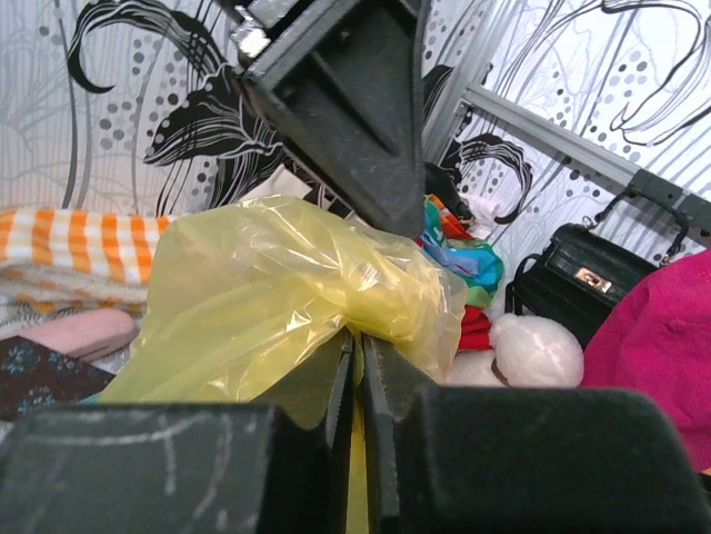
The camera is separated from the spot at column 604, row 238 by 584 mm.
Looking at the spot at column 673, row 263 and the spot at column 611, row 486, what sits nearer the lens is the spot at column 611, row 486.
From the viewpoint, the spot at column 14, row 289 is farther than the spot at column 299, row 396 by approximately 414 mm.
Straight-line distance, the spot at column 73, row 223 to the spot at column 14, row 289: 121 mm.
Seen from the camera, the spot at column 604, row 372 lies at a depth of 514 mm.
